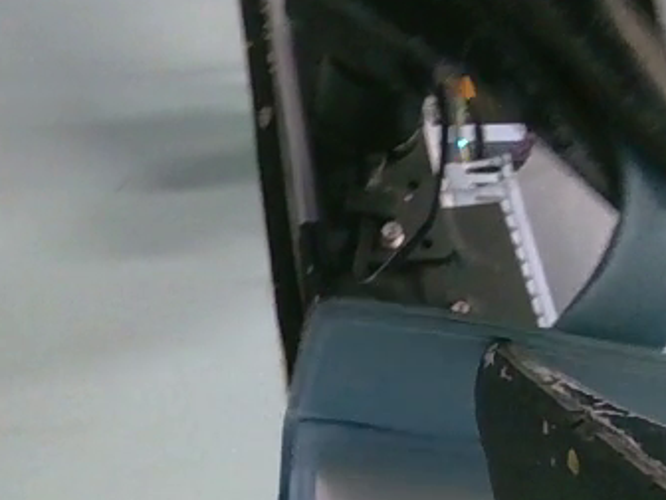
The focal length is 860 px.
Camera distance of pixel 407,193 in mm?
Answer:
490
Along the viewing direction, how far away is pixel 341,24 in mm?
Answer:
413
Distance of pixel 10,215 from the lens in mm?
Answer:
464
